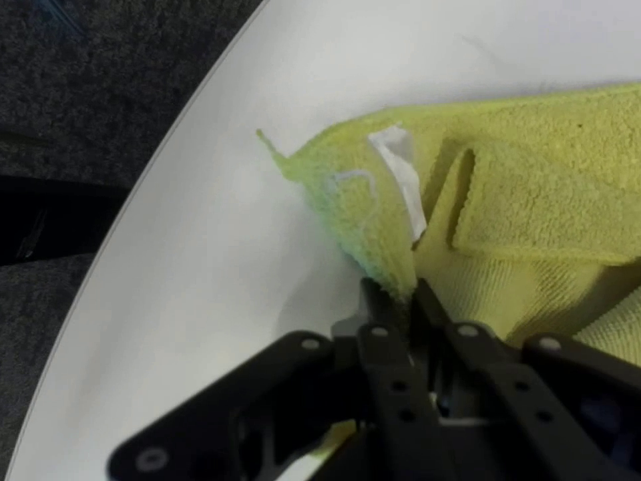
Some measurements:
1. For my depth test, please say which of the point at (509, 47) and the point at (290, 337) is the farther object. Reply in plain English.
Probably the point at (509, 47).
2. Which is the more faraway one, the point at (130, 218) or the point at (587, 98)? Reply in plain English.
The point at (130, 218).
3. What is the depth value of the yellow-green cloth at (551, 200), in centimetres? Reply in plain English.
That's 18.8 cm.
4. How far are the yellow-green cloth at (551, 200) and the point at (130, 218) from each other, in centimetres? Reply in plain English.
They're about 17.8 cm apart.
5. how far is the point at (362, 178) from the point at (400, 61) in real life
Use centimetres. Reply in plain English.
Approximately 6.2 cm.
6. Work out how far the point at (509, 47) is from the point at (449, 294). Use centimetres. Reply in plain English.
About 10.4 cm, straight-line.
7. In this picture, how far from the camera is the point at (449, 294), in centimetres? Reply in plain English.
Approximately 19.6 cm.
